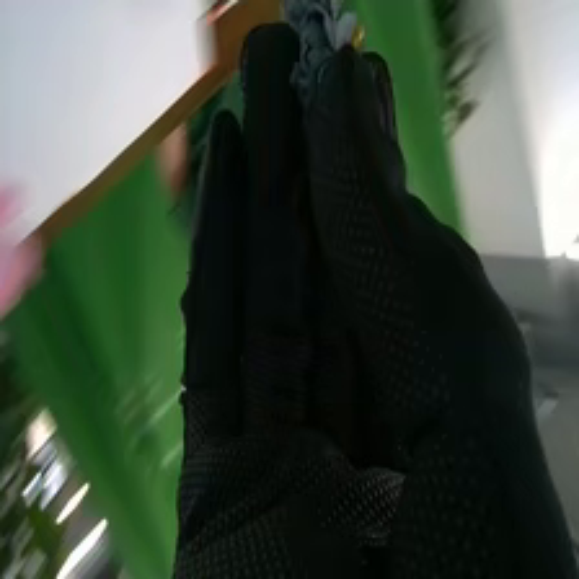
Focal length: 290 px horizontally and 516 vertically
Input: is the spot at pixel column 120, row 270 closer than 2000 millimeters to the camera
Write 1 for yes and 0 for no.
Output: 1
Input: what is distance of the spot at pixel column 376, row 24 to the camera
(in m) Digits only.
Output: 1.270
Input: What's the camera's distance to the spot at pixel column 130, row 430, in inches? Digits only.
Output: 47.4
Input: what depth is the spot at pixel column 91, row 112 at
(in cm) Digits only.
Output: 20.7
